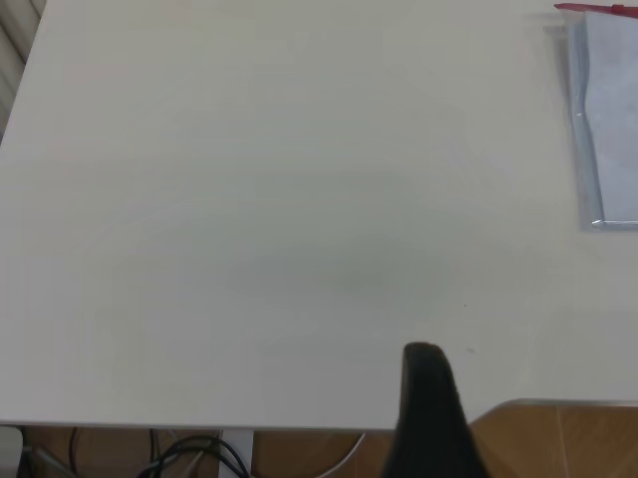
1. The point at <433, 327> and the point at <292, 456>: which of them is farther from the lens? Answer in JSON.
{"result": "point at <292, 456>"}
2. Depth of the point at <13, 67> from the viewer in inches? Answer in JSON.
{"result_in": 27.4}
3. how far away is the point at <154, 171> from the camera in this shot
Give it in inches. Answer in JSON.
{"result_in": 20.7}
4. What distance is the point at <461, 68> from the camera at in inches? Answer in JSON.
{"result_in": 22.6}
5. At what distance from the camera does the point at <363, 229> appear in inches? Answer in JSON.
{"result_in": 19.7}
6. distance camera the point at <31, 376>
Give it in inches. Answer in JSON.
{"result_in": 17.8}
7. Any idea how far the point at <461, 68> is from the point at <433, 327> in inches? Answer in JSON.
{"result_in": 10.1}
